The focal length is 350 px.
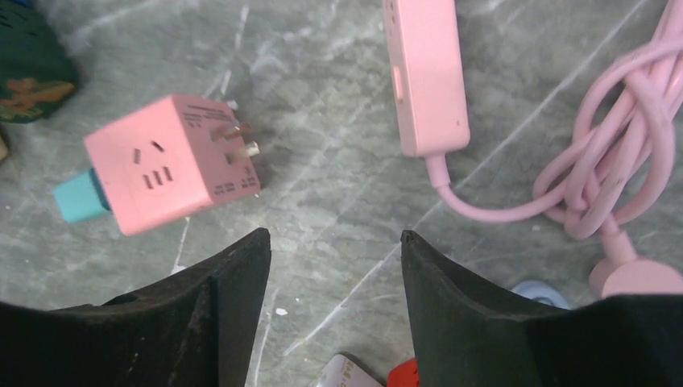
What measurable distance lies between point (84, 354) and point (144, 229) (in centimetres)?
15.5

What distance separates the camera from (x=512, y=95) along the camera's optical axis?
196 mm

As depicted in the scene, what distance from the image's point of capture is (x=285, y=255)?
9.25 inches

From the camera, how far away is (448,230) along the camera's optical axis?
21.3 centimetres

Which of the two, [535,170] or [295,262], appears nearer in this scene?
[535,170]

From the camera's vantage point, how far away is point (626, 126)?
0.507 ft

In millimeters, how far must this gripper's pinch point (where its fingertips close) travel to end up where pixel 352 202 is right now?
74

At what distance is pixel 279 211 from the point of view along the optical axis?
0.232 m

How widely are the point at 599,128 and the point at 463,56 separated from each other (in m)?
0.080

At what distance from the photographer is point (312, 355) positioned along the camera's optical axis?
0.242 meters

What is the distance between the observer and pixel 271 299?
242 millimetres

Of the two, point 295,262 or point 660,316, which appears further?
point 295,262

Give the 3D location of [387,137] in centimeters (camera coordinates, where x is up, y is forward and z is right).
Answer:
(3.3, 21.2, 2.4)

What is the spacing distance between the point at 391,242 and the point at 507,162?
0.083m

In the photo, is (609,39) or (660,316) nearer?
(660,316)

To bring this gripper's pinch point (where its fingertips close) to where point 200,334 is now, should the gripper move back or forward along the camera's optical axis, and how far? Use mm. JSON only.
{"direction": "back", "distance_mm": 71}

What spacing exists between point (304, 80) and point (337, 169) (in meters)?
0.059

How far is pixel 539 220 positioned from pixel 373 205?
0.320ft

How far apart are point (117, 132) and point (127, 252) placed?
0.390 feet

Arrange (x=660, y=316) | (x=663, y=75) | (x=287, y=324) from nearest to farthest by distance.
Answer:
(x=660, y=316), (x=663, y=75), (x=287, y=324)

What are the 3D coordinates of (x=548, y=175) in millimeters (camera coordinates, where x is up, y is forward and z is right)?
(9, 180, 104)

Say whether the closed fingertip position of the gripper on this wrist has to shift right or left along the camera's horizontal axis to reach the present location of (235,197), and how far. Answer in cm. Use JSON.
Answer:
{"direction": "left", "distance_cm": 5.8}

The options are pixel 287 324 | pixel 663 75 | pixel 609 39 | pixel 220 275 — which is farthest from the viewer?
pixel 287 324

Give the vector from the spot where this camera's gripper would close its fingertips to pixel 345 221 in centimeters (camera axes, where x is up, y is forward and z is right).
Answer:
(0.0, 7.5, 0.4)

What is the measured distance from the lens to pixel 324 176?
22.3 centimetres

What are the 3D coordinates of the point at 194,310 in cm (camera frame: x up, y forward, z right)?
(-2.5, 7.4, -3.3)

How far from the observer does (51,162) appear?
0.852ft
